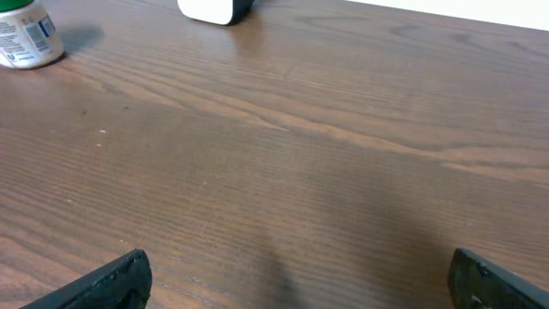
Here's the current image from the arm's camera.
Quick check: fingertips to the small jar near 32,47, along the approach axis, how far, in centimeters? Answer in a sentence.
Along the gripper's pointing direction, the small jar near 32,47 lies ahead of the fingertips by 28.0 cm.
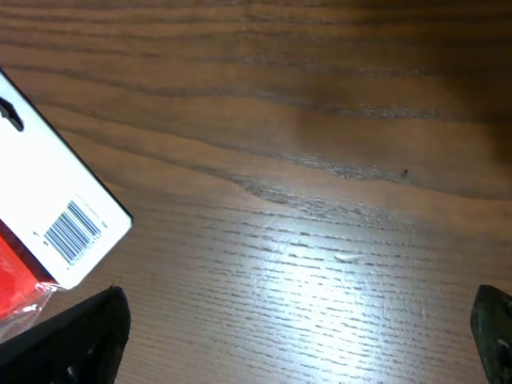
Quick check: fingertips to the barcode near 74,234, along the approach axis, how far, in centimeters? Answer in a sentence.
Along the gripper's pointing direction, the barcode near 74,234 lies ahead of the fingertips by 9.6 cm.
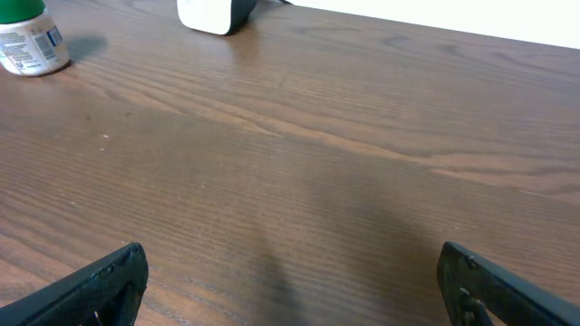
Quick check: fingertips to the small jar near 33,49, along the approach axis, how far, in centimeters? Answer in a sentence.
Along the gripper's pointing direction, the small jar near 33,49 lies ahead of the fingertips by 28.0 cm.
